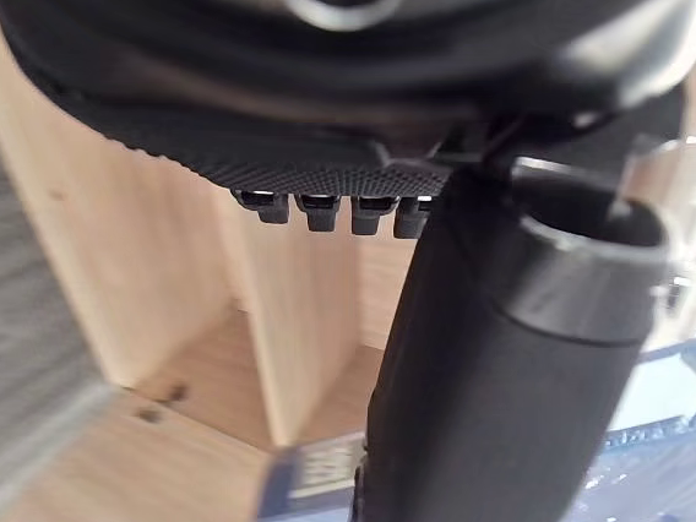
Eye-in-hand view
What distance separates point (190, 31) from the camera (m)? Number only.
0.041
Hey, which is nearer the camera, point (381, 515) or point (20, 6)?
point (20, 6)
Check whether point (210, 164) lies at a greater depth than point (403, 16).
Yes
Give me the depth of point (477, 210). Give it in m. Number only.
0.051
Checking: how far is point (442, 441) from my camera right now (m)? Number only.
0.056
